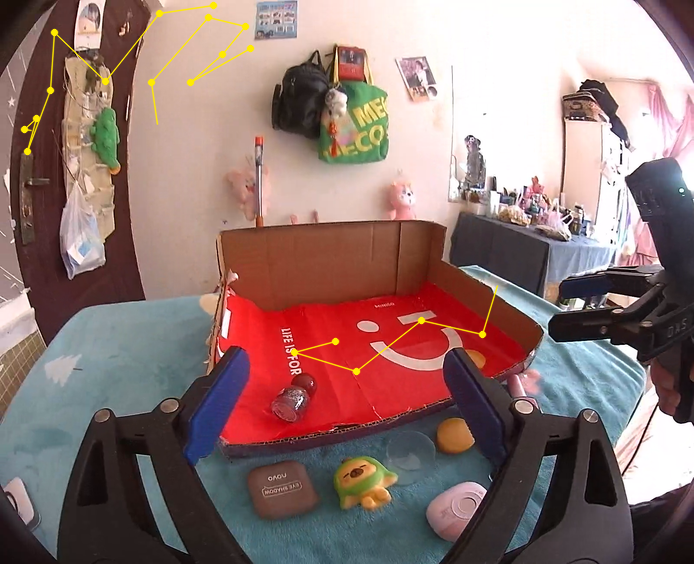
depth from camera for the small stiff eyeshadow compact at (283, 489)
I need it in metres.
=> 0.145
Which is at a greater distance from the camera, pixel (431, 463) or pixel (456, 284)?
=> pixel (456, 284)
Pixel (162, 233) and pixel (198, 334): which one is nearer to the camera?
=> pixel (198, 334)
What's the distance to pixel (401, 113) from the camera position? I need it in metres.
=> 1.189
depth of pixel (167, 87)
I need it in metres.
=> 0.826
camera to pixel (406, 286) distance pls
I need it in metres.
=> 0.474
